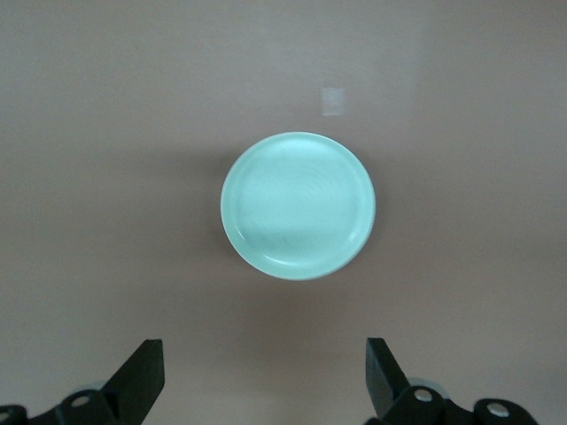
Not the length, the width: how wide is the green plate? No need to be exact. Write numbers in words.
nineteen centimetres

